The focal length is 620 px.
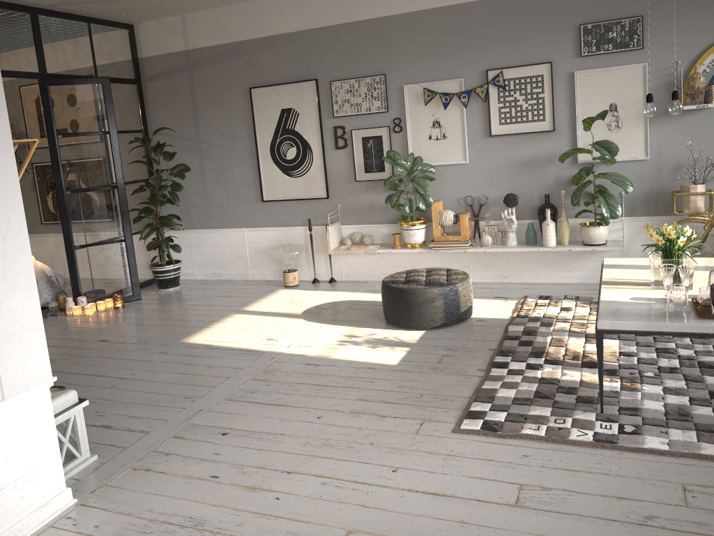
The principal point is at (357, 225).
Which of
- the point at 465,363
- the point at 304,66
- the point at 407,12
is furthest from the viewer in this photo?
the point at 304,66

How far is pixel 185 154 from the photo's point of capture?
7.13m

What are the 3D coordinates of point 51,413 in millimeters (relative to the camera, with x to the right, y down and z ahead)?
(-1337, 822, 2704)

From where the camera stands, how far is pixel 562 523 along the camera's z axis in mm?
2339

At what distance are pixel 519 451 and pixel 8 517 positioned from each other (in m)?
2.21

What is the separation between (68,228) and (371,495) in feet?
15.5

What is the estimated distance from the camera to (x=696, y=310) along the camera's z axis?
9.90ft

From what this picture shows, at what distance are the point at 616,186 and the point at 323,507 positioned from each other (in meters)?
4.03

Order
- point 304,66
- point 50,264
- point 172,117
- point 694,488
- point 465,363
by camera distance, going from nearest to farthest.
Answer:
point 694,488
point 465,363
point 304,66
point 172,117
point 50,264

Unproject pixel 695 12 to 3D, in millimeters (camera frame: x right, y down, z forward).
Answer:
(2728, -1720, 4972)

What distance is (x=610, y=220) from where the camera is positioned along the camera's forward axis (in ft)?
17.9

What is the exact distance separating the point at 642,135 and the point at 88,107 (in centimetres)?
519

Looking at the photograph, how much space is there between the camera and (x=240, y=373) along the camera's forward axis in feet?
13.7

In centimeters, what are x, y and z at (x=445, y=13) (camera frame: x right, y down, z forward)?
(83, -197, 573)

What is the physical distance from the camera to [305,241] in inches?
264

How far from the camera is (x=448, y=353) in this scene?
4194 millimetres

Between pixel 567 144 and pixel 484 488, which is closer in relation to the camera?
pixel 484 488

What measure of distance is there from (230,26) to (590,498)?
5.73 metres

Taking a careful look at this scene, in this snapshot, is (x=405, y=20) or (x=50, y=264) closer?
(x=405, y=20)

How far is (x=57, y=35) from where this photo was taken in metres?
6.14

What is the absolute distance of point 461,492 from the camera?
8.50 ft

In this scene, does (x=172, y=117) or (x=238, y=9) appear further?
(x=172, y=117)

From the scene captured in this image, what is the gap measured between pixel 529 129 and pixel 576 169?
550 mm
